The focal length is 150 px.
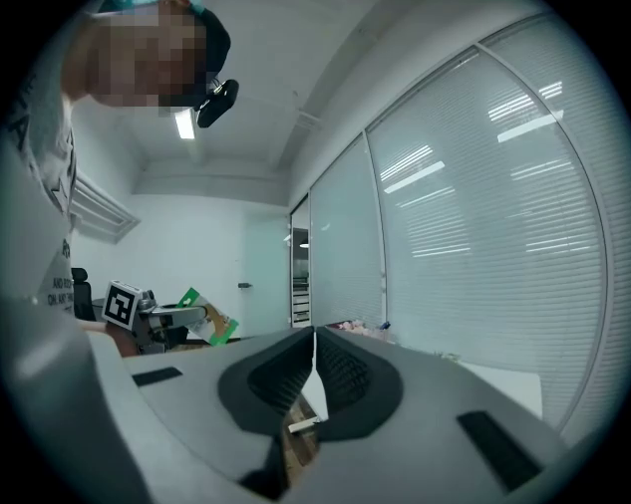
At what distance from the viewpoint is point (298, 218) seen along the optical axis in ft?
9.000

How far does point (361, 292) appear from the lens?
1044mm

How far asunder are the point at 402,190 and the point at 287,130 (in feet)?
7.525

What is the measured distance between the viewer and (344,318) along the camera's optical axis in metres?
1.181

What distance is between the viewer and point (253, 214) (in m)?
2.431

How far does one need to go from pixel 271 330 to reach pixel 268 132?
10.928 feet

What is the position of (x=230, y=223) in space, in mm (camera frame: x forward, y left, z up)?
(2242, 1385, 463)

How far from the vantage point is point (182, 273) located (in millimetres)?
1803

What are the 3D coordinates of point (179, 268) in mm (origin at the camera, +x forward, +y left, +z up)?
(1795, 2030, -249)

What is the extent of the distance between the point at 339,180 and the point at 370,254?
822 mm

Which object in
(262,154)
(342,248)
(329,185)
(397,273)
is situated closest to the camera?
(397,273)

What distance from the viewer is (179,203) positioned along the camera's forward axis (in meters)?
1.926

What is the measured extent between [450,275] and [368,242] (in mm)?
563

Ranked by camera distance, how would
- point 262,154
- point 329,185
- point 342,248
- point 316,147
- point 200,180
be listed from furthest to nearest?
1. point 262,154
2. point 200,180
3. point 316,147
4. point 329,185
5. point 342,248

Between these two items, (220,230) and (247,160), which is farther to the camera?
(247,160)

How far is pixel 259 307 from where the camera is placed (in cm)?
219.3

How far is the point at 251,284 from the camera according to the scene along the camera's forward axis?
2.212 metres

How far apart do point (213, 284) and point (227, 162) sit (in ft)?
7.403

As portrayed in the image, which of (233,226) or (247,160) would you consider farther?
(247,160)

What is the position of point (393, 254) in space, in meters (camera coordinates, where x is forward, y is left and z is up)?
(0.844, -0.468, -0.015)

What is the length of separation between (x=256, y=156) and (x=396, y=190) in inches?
113.44

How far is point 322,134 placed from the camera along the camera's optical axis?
68.70 inches
